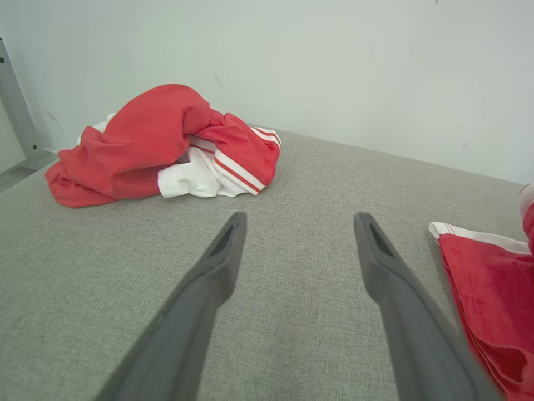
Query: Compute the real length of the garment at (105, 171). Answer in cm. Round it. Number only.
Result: 19
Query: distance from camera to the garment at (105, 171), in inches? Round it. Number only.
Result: 9
